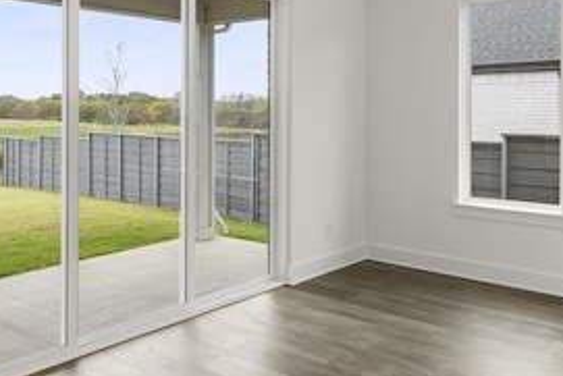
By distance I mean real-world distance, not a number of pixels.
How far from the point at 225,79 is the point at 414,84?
5.56 ft

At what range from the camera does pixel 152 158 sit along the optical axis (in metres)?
3.84

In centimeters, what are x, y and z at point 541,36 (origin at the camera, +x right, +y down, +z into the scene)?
(201, -117, 434)

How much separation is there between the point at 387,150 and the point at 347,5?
51.8 inches

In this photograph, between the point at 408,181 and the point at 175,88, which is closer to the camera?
the point at 175,88

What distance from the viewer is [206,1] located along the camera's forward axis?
409 centimetres

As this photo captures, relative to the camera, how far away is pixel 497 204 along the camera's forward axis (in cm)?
466

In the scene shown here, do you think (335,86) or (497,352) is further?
(335,86)

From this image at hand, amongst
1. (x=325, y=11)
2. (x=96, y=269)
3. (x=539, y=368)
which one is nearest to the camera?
(x=539, y=368)

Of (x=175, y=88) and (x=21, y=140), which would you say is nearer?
(x=21, y=140)

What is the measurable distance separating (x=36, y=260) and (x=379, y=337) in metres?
1.98

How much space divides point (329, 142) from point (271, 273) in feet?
3.81

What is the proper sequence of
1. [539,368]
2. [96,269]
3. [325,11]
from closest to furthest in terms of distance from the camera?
[539,368], [96,269], [325,11]

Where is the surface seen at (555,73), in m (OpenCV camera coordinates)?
(2.09, -0.87, 4.28)

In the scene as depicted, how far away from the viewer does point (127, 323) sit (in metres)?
3.76

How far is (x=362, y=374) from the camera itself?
313cm

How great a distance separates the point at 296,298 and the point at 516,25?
2.70 m

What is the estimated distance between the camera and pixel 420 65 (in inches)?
194

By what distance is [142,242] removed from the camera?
3.94 metres

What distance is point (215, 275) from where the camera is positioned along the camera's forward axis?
4.40 meters

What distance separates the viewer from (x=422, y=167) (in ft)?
16.4

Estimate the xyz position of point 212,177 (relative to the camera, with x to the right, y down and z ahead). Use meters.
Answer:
(-0.46, -0.09, 4.30)

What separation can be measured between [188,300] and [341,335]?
107 cm
